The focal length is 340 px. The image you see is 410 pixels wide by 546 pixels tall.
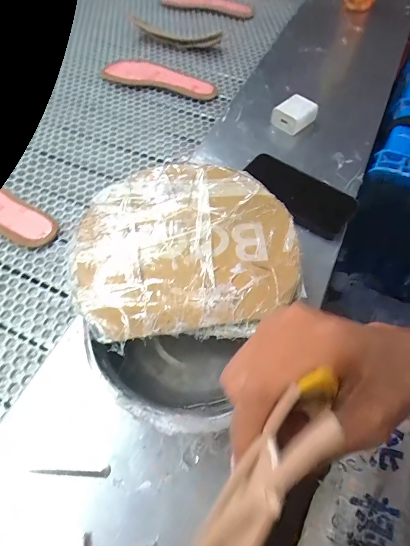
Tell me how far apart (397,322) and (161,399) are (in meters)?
1.08

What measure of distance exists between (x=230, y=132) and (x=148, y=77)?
9.58 inches

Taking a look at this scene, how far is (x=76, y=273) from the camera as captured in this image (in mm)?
328

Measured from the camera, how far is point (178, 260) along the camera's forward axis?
1.099ft

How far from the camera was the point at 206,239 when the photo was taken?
34.7 centimetres

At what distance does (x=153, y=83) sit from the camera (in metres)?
0.64

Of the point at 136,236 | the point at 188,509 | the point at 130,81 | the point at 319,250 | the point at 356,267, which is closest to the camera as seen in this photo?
the point at 188,509

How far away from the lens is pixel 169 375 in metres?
0.34

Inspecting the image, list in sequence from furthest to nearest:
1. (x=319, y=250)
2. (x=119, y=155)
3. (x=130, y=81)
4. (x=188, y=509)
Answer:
1. (x=130, y=81)
2. (x=119, y=155)
3. (x=319, y=250)
4. (x=188, y=509)

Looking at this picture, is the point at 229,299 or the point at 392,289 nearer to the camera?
the point at 229,299

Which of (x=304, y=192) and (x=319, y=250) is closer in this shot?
(x=319, y=250)

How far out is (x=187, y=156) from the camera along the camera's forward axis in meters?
0.55

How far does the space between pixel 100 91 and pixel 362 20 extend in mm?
600

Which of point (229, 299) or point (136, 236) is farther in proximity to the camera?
point (136, 236)

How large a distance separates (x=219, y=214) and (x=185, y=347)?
0.472 feet

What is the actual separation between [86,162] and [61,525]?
1.537ft

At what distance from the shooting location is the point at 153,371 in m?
0.34

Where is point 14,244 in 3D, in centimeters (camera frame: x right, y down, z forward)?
(-25.5, -3.8, 45.8)

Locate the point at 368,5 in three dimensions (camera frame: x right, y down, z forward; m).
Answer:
(0.336, -0.551, 0.703)

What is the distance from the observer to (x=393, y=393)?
0.17m

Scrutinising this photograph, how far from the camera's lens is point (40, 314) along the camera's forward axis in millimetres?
410

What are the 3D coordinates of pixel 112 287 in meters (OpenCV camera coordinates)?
(-0.087, 0.013, 0.320)

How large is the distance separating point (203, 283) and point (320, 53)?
22.79 inches
